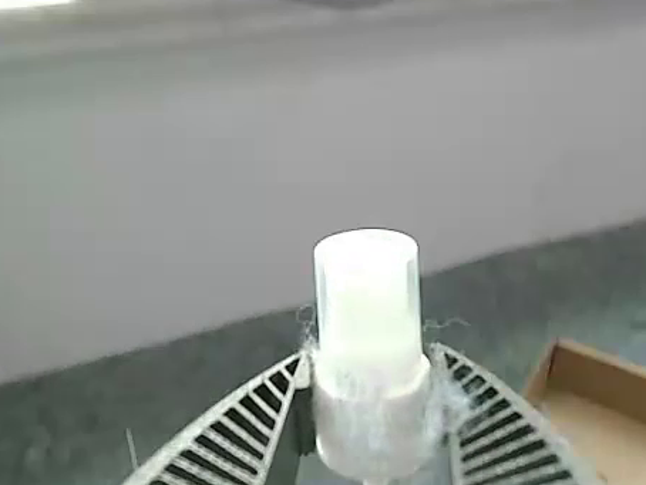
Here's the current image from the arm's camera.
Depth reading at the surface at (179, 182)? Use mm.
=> ~464 mm
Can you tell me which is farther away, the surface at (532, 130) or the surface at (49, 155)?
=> the surface at (532, 130)
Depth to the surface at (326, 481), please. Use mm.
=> ~430 mm
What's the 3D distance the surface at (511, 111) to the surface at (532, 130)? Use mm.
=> ~35 mm
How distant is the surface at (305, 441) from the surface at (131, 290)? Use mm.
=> ~397 mm
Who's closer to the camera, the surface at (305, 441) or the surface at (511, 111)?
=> the surface at (305, 441)
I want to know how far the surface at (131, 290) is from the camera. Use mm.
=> ~491 mm
